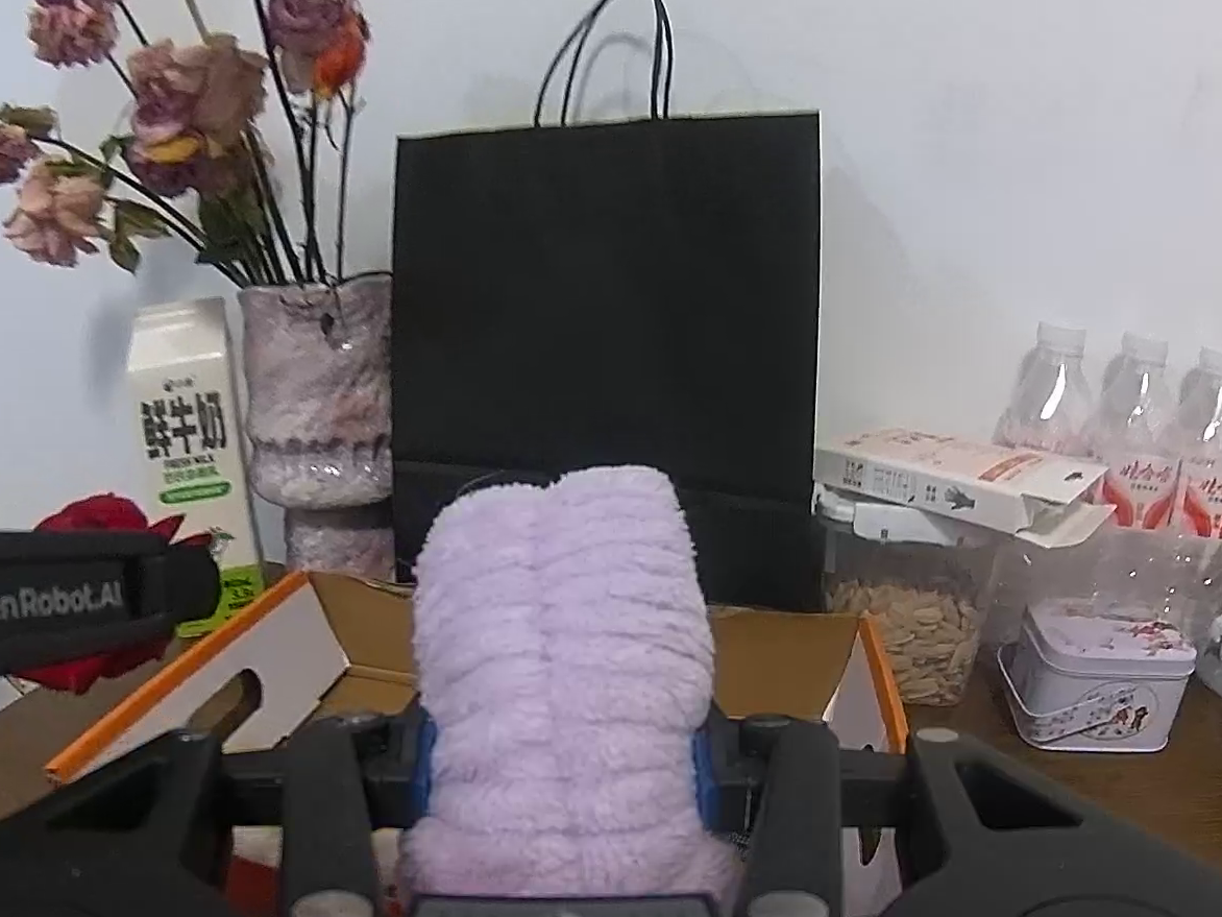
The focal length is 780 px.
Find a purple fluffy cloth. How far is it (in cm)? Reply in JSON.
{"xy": [564, 635], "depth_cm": 10.9}
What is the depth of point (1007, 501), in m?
0.328
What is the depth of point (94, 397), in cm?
70.9
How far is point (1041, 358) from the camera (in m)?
0.405
